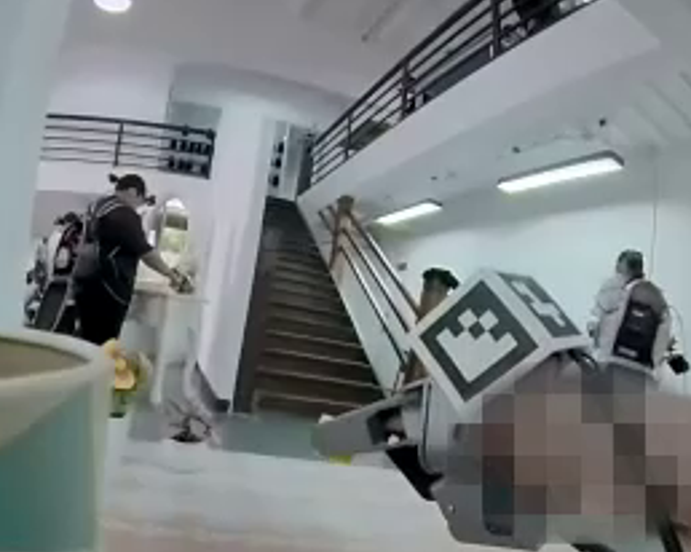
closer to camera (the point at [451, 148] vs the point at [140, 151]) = the point at [451, 148]
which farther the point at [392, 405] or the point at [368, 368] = the point at [368, 368]
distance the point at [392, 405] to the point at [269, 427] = 7.9 feet
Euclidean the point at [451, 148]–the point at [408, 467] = 12.5 feet
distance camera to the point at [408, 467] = 1.0 feet
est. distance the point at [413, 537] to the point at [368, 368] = 11.1 feet
